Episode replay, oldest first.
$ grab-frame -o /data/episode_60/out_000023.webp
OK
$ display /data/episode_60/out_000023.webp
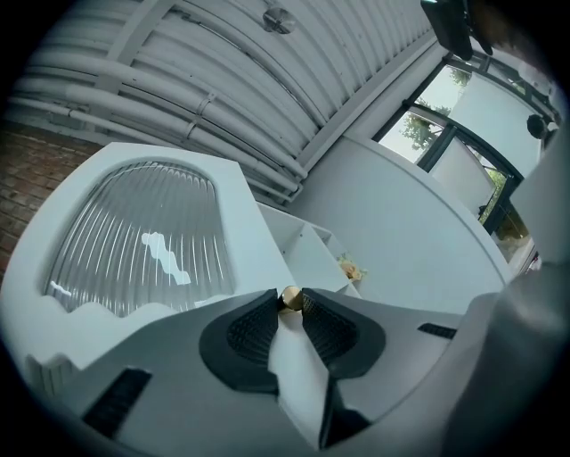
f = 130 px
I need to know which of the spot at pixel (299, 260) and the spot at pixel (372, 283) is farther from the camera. spot at pixel (372, 283)
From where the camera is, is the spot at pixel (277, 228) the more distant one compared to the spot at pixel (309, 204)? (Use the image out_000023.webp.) no
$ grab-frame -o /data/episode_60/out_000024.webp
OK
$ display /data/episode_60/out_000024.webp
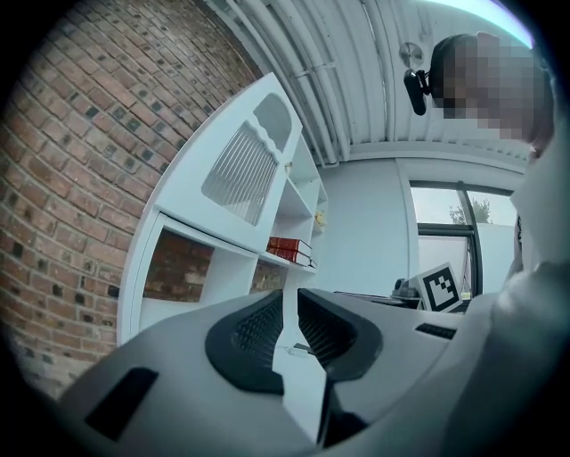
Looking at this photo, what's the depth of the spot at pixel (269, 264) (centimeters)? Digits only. 93.3
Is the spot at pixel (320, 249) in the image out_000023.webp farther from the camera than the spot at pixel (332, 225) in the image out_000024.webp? no
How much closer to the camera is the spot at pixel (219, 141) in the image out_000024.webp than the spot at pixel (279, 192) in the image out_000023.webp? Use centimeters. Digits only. 103.4
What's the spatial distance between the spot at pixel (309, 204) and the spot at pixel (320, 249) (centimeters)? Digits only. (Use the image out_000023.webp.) 87.6
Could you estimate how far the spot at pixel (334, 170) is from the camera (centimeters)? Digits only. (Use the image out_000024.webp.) 164.0
